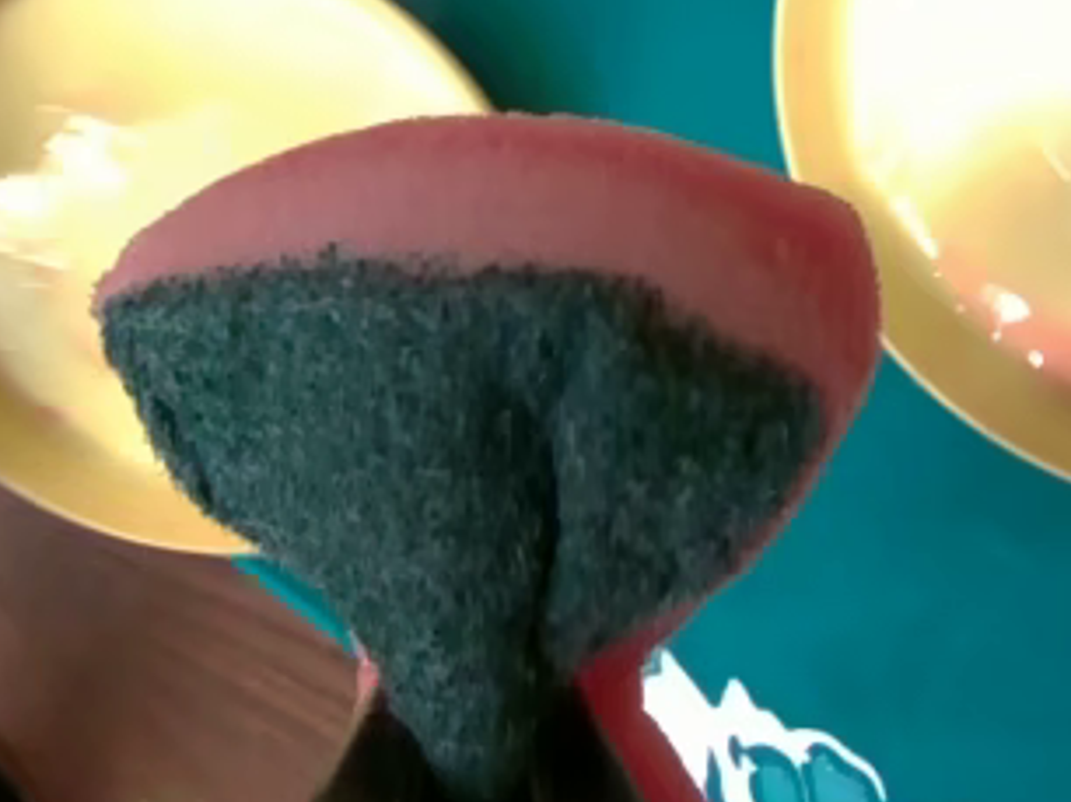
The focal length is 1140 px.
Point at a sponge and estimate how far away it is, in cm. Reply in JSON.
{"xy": [495, 330], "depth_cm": 7.3}
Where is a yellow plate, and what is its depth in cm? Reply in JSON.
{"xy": [145, 47], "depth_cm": 28.0}
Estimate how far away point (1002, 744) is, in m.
0.263
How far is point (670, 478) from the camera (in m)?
0.075
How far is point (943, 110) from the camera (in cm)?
25.0
